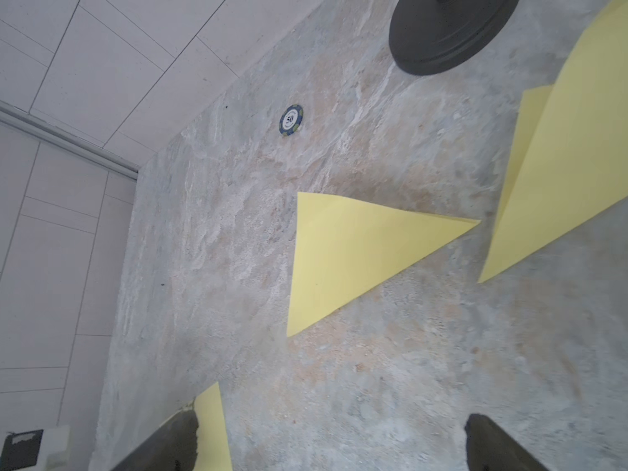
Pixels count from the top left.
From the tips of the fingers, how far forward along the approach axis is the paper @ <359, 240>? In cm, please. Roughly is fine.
17 cm
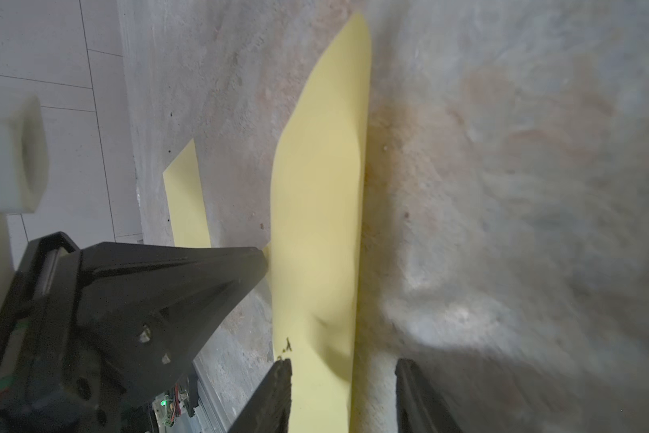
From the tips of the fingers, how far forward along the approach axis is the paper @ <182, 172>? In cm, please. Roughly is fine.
21 cm
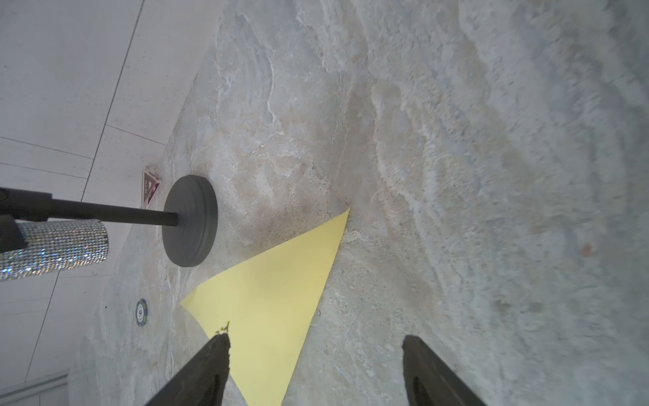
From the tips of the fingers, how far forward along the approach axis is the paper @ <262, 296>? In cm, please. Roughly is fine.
10 cm
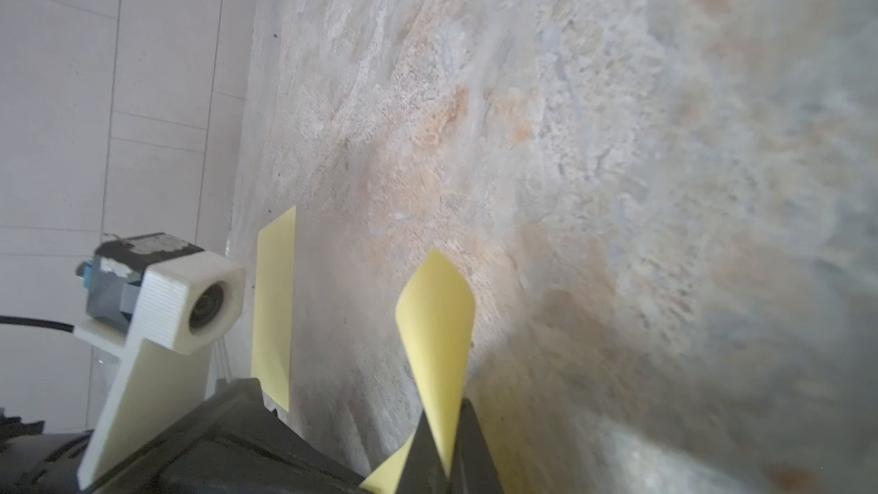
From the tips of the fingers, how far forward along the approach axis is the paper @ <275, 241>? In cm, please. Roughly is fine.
23 cm
